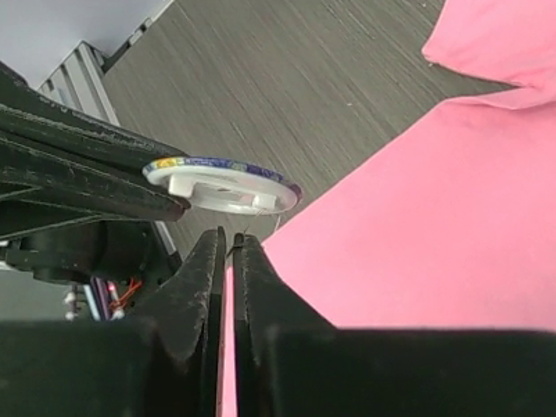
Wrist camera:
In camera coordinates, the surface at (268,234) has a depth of 19.0 in.
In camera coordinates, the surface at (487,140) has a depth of 15.7 in.
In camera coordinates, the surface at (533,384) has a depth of 1.4 in.
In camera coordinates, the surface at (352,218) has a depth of 17.4 in.
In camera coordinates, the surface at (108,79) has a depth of 25.4 in.
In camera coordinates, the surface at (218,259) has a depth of 4.9 in.
